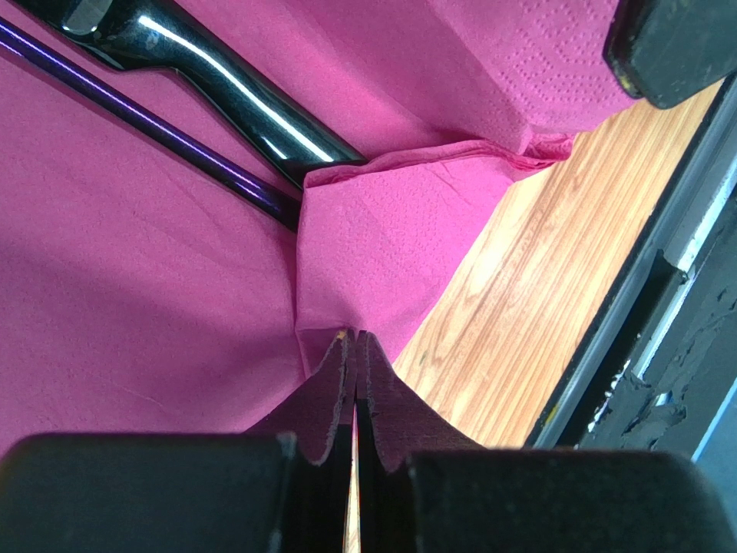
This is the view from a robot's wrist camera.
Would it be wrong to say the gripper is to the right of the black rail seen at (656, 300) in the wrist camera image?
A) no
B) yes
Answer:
B) yes
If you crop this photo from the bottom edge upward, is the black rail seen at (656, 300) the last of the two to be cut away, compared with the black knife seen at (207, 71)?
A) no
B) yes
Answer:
A) no
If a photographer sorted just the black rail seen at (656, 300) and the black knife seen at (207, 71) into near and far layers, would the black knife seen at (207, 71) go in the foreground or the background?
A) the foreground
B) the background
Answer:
A) the foreground
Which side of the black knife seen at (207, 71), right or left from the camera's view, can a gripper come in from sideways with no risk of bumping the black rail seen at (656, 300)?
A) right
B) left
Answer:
B) left
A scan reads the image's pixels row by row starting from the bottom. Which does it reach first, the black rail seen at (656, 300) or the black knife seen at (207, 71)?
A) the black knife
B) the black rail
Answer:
B) the black rail
